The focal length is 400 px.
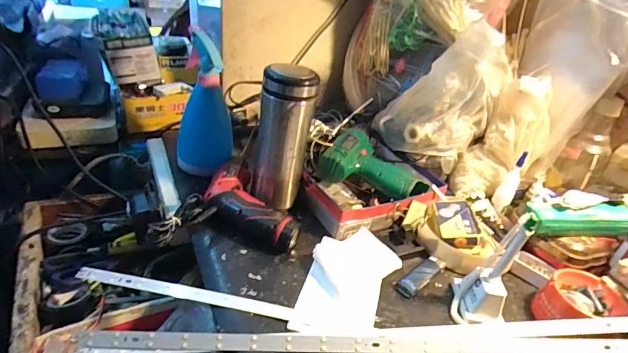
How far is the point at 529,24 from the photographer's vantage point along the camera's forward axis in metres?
0.64

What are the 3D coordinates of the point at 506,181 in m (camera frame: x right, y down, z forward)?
(0.284, 0.008, 0.583)

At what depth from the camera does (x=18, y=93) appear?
638 millimetres

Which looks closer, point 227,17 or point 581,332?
point 581,332

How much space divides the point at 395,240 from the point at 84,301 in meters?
0.41

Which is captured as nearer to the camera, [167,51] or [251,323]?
[251,323]

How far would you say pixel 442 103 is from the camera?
1.915ft

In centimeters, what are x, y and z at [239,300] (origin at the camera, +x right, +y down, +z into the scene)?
(-8.1, 13.6, 43.2)

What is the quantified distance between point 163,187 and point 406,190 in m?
0.35

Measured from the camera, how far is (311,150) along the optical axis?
58.4 centimetres

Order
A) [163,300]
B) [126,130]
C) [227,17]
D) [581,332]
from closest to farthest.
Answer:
[581,332] → [163,300] → [227,17] → [126,130]

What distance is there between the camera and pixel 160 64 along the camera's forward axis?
28.17 inches

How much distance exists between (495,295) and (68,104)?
2.310 feet

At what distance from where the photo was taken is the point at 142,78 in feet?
2.26

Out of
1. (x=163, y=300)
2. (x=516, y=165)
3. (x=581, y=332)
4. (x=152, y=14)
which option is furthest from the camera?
(x=152, y=14)

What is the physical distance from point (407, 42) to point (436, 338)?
48.7 cm

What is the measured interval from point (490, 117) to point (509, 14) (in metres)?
0.19

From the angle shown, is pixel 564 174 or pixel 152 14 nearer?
pixel 564 174

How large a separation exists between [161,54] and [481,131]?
1.872ft

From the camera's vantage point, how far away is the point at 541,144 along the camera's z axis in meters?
0.59

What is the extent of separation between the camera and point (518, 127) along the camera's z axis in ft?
1.87

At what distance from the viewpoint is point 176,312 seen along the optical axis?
1.675ft

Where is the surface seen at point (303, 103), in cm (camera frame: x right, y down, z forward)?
(-1.3, -9.2, 49.7)
